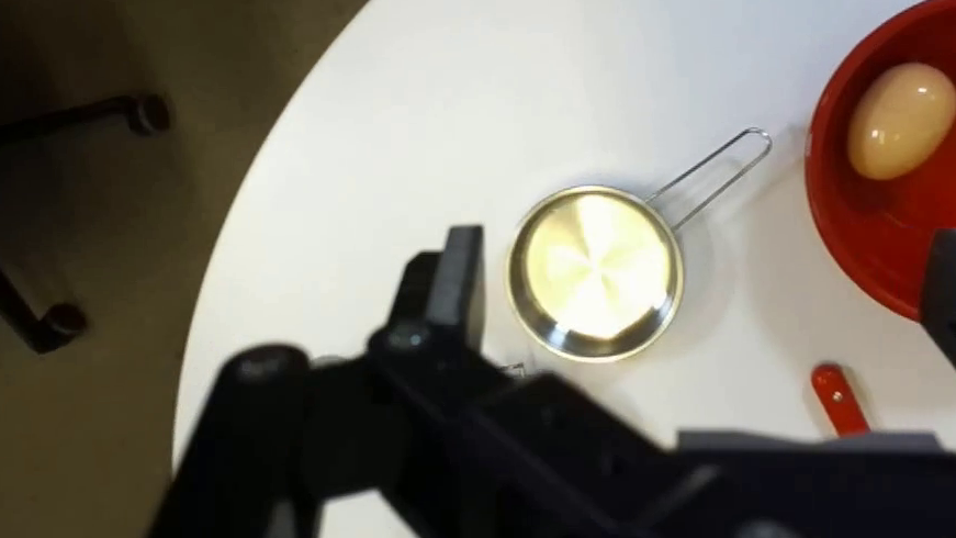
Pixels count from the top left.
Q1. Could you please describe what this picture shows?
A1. A small shiny metal pan with a wire handle sits on a white round-edged table beside a red bowl holding an egg, with a black gripper in the foreground.

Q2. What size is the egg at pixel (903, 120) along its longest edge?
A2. 6.6 centimetres

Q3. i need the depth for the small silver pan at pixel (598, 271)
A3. 47.6 centimetres

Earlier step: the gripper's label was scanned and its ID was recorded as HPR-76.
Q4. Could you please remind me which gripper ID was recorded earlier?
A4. The recorded gripper ID was HPR-76.

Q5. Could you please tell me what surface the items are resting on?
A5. A white table with a curved edge

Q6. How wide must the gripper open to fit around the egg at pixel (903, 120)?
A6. 4.7 centimetres

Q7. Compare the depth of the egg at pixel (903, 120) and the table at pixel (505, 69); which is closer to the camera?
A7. the egg

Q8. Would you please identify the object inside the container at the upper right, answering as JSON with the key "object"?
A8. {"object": "egg"}

